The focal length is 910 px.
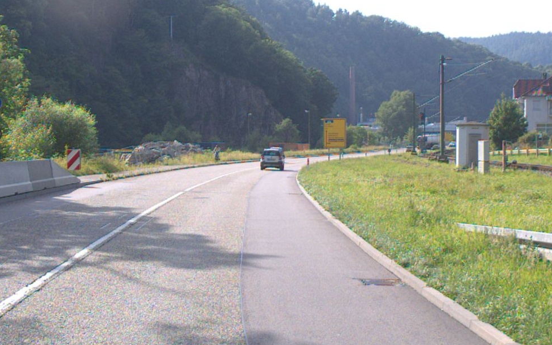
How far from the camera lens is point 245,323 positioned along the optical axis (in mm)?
8267

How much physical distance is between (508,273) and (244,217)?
1139cm

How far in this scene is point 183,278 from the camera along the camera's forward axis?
11.0 meters

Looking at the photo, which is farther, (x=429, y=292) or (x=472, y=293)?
(x=429, y=292)

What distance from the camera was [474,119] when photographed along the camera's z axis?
5422 cm

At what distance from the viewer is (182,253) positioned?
533 inches

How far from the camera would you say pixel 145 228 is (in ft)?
57.7

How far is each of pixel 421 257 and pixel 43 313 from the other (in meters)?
5.49

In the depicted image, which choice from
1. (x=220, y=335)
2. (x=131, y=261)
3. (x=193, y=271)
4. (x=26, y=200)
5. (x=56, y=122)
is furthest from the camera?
(x=56, y=122)

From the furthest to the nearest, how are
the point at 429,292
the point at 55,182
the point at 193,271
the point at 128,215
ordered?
the point at 55,182
the point at 128,215
the point at 193,271
the point at 429,292

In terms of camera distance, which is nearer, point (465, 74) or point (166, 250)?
point (166, 250)

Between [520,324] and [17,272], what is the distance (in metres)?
6.23

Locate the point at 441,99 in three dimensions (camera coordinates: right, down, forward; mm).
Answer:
(12151, -5185, 67781)

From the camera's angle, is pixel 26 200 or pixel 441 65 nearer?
pixel 26 200

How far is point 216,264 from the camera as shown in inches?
483

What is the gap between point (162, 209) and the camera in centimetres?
2286

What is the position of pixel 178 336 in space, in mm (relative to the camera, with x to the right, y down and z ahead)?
(-822, 1305, 7626)

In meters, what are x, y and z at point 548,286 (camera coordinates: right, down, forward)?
(2.68, 1.07, 9.15)

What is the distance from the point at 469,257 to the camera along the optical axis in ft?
39.0

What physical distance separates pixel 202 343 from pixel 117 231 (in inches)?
377

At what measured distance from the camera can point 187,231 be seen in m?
17.2

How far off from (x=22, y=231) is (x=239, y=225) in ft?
14.6

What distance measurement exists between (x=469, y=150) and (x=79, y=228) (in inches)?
1559
